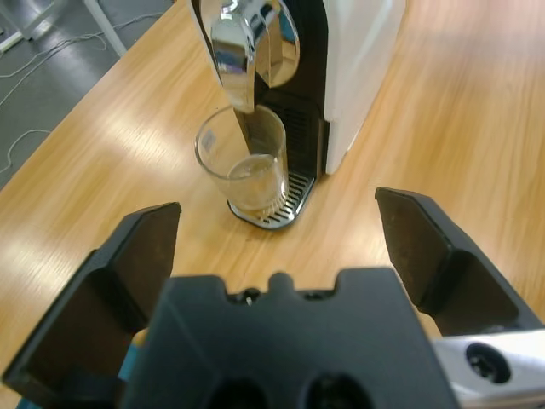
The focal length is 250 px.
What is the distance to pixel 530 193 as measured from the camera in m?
0.265

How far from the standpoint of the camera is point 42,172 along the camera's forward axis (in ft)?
1.169

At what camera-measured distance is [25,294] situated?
0.289 meters

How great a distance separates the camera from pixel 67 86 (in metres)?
1.625

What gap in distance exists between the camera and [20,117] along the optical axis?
157.5 centimetres

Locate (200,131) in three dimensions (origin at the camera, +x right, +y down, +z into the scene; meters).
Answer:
(-0.062, -0.072, 0.203)

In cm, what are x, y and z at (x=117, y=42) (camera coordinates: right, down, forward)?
(-90.4, -100.9, 140.5)

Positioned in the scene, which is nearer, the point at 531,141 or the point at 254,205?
the point at 254,205

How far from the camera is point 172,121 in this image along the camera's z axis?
36.2 cm

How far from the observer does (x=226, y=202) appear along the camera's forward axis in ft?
0.997

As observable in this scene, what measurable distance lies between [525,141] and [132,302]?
41.1 centimetres

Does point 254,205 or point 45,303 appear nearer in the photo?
point 254,205

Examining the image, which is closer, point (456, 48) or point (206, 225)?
point (206, 225)

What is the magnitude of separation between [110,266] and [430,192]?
302 millimetres

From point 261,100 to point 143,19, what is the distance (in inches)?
94.18

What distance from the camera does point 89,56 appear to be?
5.624 ft

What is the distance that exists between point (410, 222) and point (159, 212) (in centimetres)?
9.7

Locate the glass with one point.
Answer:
(243, 158)
